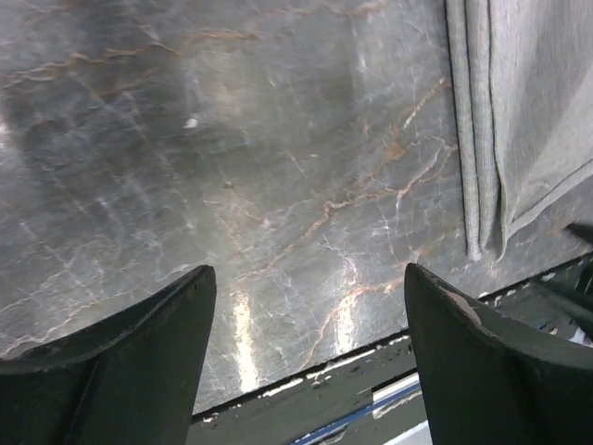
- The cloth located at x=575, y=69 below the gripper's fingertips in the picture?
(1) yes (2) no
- 2
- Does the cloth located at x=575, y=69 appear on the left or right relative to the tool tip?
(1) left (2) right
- 2
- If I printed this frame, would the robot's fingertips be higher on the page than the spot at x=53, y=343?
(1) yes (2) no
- 1
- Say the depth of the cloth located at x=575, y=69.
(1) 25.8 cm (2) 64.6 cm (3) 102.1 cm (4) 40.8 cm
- 1
